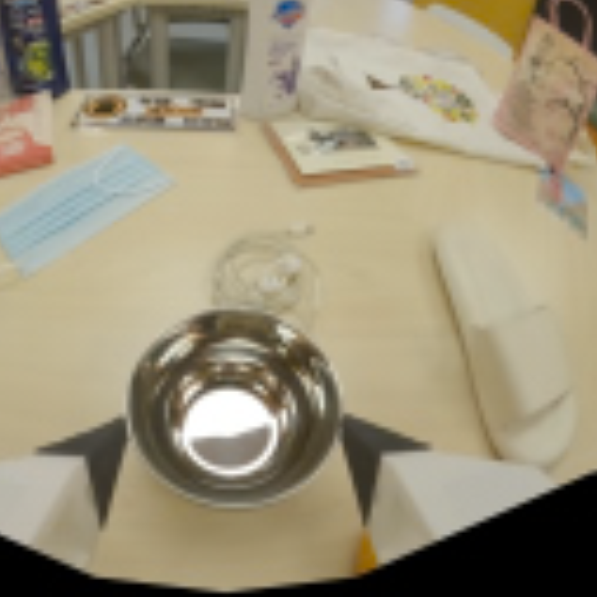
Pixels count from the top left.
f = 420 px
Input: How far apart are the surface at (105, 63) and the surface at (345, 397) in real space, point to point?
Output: About 1076 mm
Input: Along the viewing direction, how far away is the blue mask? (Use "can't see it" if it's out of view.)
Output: About 330 mm
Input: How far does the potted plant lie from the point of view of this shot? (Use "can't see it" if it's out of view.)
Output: can't see it
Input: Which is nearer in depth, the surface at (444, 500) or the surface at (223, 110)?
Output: The surface at (444, 500)
